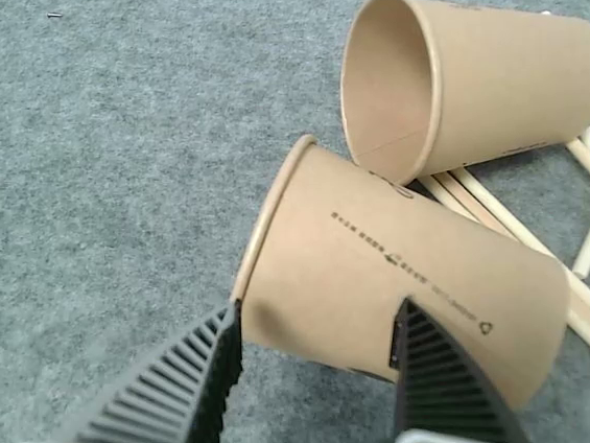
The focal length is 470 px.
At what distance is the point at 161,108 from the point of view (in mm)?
237

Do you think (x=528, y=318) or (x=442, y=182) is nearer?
(x=528, y=318)

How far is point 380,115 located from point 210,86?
0.300 feet

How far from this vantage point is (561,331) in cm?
12.5

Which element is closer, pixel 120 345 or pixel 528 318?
pixel 528 318

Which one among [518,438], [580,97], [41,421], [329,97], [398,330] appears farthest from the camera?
[329,97]

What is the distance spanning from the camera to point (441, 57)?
15.1 centimetres

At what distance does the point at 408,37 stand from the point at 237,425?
0.158 meters

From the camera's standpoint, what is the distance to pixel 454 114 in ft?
0.521

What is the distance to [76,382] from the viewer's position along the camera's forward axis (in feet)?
0.548

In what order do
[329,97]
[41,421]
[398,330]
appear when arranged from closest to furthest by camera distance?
1. [398,330]
2. [41,421]
3. [329,97]

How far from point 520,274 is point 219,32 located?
21.0cm

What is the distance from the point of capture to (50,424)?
160 millimetres

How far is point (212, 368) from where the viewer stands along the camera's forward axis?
3.79 inches

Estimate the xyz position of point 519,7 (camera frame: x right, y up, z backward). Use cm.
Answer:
(12.6, 12.0, -27.3)

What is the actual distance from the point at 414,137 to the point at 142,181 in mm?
123

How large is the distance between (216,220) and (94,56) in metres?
0.130

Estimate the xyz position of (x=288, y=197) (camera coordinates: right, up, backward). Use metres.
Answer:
(-0.002, 0.006, -0.126)

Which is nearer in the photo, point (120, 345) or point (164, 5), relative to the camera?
point (120, 345)

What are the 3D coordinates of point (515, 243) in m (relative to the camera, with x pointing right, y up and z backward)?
(0.063, -0.006, -0.138)

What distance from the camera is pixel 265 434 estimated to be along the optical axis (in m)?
0.158

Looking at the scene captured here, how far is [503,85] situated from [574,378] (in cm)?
10.4

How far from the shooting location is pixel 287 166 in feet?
0.423
